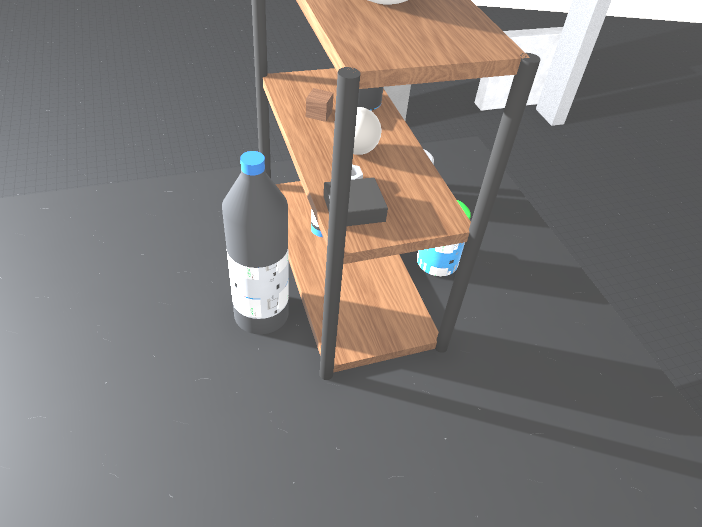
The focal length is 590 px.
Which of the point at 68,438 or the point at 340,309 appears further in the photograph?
the point at 340,309

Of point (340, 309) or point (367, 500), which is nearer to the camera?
point (367, 500)

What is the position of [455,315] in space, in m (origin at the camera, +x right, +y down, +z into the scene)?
(0.155, 0.077, 0.869)

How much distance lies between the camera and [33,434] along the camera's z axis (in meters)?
0.800

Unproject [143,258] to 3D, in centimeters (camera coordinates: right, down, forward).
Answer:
(-36.1, -0.9, 103.1)

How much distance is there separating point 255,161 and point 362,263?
35.3 cm

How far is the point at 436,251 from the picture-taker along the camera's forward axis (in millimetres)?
1004

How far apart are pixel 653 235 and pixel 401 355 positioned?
5.685 feet

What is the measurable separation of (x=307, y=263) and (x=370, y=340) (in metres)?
0.192

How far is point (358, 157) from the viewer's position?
0.849 meters

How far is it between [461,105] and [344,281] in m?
2.036

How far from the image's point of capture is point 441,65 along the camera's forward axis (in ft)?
1.834

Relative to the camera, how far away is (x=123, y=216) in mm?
1100

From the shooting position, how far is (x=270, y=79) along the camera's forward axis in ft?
3.216

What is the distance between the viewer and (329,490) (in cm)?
77.3

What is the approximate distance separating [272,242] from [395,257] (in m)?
0.313

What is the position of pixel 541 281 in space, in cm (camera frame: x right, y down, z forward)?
(34.8, 3.3, 106.2)

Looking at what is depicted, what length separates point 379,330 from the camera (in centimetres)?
93.7

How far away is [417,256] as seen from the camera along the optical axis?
106.2 cm

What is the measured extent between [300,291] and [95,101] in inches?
80.53
